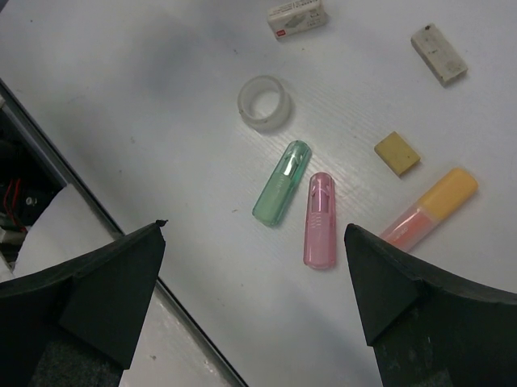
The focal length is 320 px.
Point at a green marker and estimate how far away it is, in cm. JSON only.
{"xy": [281, 183], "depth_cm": 29.5}
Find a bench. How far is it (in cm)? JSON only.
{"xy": [161, 97], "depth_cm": 37.4}
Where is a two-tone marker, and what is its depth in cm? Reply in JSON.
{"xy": [428, 208], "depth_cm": 24.5}
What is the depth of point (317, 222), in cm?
27.7
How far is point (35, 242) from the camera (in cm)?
39.9
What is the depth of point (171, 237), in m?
0.339
